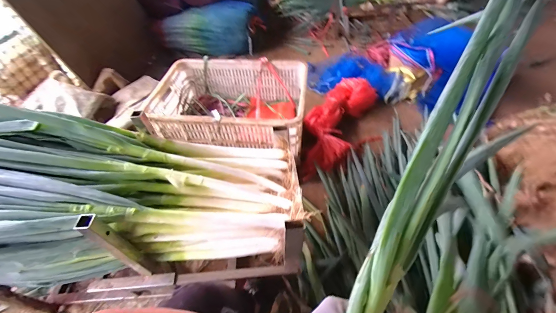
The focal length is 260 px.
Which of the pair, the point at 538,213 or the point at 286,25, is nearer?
the point at 538,213

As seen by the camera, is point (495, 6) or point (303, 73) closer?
point (495, 6)

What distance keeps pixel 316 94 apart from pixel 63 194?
1080 mm

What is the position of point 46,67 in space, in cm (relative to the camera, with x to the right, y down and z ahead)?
(-107.9, -41.5, 119.9)

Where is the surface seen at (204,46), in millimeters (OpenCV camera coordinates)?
(-444, -664, 1545)

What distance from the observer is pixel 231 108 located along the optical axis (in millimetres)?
1021

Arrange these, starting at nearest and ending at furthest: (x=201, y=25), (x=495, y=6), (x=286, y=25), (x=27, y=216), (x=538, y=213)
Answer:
(x=495, y=6) → (x=27, y=216) → (x=538, y=213) → (x=201, y=25) → (x=286, y=25)

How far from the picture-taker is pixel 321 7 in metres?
1.613

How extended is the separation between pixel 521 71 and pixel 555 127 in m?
0.760

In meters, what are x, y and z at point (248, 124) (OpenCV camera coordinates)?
(-0.089, -0.095, 0.769)

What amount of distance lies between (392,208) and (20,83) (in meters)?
1.440

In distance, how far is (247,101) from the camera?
1.039m

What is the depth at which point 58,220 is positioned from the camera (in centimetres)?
43.6

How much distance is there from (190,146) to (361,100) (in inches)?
31.30

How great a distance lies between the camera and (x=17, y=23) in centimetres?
103.2

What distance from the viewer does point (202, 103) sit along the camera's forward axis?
1081 mm

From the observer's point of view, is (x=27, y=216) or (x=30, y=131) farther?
(x=30, y=131)

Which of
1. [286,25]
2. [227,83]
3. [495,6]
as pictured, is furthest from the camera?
[286,25]

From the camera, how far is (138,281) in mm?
580

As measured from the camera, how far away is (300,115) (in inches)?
29.69

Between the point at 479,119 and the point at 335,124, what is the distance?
800mm

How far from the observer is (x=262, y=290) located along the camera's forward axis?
0.667 metres

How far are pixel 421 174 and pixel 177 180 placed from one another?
47.2cm
